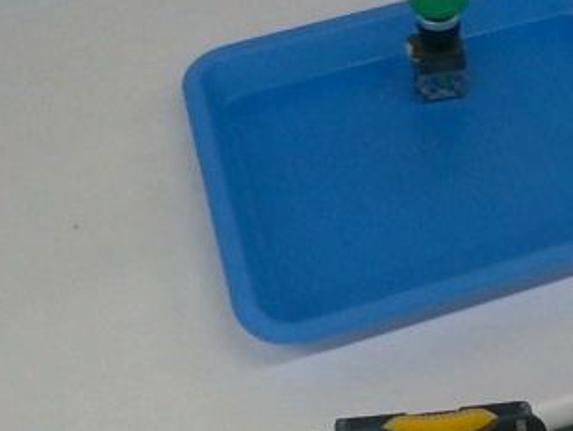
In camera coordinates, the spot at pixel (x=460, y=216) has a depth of 46 centimetres.
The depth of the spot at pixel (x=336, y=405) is 40 centimetres.
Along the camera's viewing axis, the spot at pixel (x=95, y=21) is 67 centimetres out.
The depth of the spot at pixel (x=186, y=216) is 51 centimetres.
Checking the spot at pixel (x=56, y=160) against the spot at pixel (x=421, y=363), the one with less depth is the spot at pixel (x=421, y=363).
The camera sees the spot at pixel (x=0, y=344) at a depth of 47 centimetres.
